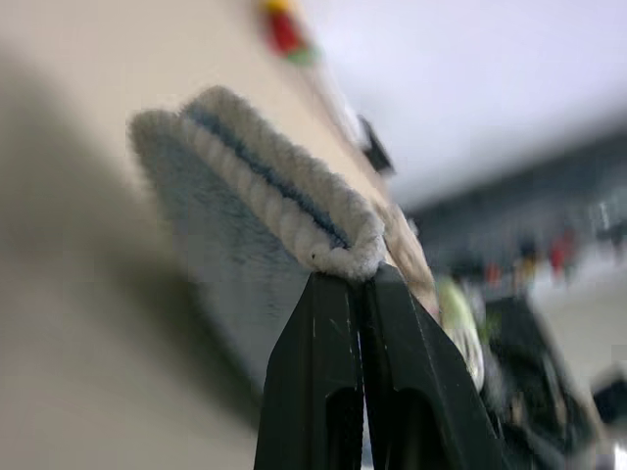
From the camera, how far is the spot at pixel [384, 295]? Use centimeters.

~7.3 cm

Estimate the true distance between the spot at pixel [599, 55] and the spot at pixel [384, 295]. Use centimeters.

~110.9 cm

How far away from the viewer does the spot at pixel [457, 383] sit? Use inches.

~2.4 in

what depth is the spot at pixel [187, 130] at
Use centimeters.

~10.6 cm

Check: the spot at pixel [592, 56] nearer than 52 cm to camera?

nope

